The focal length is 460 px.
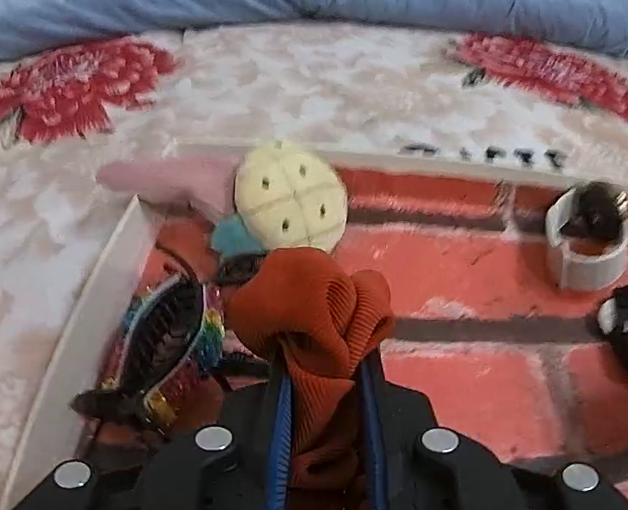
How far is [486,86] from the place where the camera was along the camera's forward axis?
424 mm

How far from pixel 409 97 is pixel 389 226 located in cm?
18.4

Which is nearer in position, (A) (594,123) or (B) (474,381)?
(B) (474,381)

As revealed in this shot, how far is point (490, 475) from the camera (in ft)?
0.22

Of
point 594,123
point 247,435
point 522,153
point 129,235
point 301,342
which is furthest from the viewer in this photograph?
point 594,123

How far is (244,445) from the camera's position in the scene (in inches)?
3.20

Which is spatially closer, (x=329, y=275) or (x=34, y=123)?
(x=329, y=275)

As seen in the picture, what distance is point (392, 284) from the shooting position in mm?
227

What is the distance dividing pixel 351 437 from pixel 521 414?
0.353 feet

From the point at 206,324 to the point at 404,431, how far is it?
0.10 meters

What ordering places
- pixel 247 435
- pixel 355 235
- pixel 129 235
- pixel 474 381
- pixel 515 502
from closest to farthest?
pixel 515 502
pixel 247 435
pixel 474 381
pixel 129 235
pixel 355 235

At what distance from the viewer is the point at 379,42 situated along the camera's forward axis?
511 mm

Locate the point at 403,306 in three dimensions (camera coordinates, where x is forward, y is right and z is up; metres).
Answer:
(0.217, 0.043, -0.025)

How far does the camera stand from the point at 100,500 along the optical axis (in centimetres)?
6.6

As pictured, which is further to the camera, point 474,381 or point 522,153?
point 522,153

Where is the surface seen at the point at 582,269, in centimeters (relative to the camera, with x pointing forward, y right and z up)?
(20.9, 13.8, -0.8)

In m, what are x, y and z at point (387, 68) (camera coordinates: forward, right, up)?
(0.441, 0.074, 0.190)

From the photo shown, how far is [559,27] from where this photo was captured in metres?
0.55

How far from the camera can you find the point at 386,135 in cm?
33.2

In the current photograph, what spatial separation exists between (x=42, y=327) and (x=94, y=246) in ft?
0.20

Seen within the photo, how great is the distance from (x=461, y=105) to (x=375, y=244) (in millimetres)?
207

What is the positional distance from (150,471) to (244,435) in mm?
21

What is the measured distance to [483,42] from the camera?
0.55 meters
